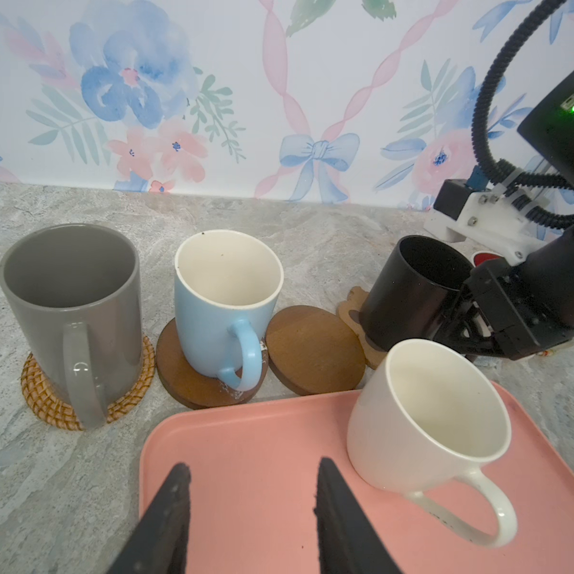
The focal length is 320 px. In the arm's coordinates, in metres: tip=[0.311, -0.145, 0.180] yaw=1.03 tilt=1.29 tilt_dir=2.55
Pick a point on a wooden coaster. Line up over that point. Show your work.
Wooden coaster: at (174, 362)
Going straight down, the gripper lands: below the image
Error right in the image ≈ -0.038 m
Error up in the image ≈ 0.145 m
Image right, in the arm's axes = (cos(yaw), sin(yaw)) = (cos(1.03), sin(1.03)) = (0.515, 0.857)
Image up, in the arm's axes = (-sin(yaw), cos(yaw)) = (-0.857, 0.515)
Move = error right × image right + error up × image up = -0.038 × (0.515, 0.857) + 0.145 × (-0.857, 0.515) = (-0.144, 0.042) m
Goal = tip + move = (0.311, -0.145) + (-0.144, 0.042) = (0.167, -0.103) m
Distance to move = √((-0.144)² + 0.042²) = 0.150 m
Lined up before the move (within 0.02 m)? 0.150 ≥ 0.02, so no
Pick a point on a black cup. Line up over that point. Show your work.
Black cup: at (412, 288)
Going straight down, the gripper lands: below the image
Error right in the image ≈ 0.181 m
Error up in the image ≈ 0.196 m
Image right, in the arm's axes = (cos(yaw), sin(yaw)) = (cos(1.03), sin(1.03)) = (0.515, 0.857)
Image up, in the arm's axes = (-sin(yaw), cos(yaw)) = (-0.857, 0.515)
Move = error right × image right + error up × image up = 0.181 × (0.515, 0.857) + 0.196 × (-0.857, 0.515) = (-0.075, 0.256) m
Goal = tip + move = (0.311, -0.145) + (-0.075, 0.256) = (0.236, 0.111) m
Distance to move = √((-0.075)² + 0.256²) = 0.267 m
Lined up before the move (within 0.02 m)? 0.267 ≥ 0.02, so no
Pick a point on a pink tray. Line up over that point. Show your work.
Pink tray: at (243, 447)
Going straight down, the gripper lands: below the image
Error right in the image ≈ 0.029 m
Error up in the image ≈ 0.080 m
Image right, in the arm's axes = (cos(yaw), sin(yaw)) = (cos(1.03), sin(1.03)) = (0.515, 0.857)
Image up, in the arm's axes = (-sin(yaw), cos(yaw)) = (-0.857, 0.515)
Move = error right × image right + error up × image up = 0.029 × (0.515, 0.857) + 0.080 × (-0.857, 0.515) = (-0.054, 0.066) m
Goal = tip + move = (0.311, -0.145) + (-0.054, 0.066) = (0.257, -0.079) m
Distance to move = √((-0.054)² + 0.066²) = 0.085 m
Lined up before the move (within 0.02 m)? 0.085 ≥ 0.02, so no
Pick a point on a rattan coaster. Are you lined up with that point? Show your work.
Rattan coaster: at (38, 397)
Going straight down, the gripper lands: below the image
Error right in the image ≈ -0.140 m
Error up in the image ≈ 0.106 m
Image right, in the arm's axes = (cos(yaw), sin(yaw)) = (cos(1.03), sin(1.03)) = (0.515, 0.857)
Image up, in the arm's axes = (-sin(yaw), cos(yaw)) = (-0.857, 0.515)
Move = error right × image right + error up × image up = -0.140 × (0.515, 0.857) + 0.106 × (-0.857, 0.515) = (-0.163, -0.065) m
Goal = tip + move = (0.311, -0.145) + (-0.163, -0.065) = (0.148, -0.210) m
Distance to move = √((-0.163)² + (-0.065)²) = 0.175 m
Lined up (within 0.02 m)? 0.175 ≥ 0.02, so no
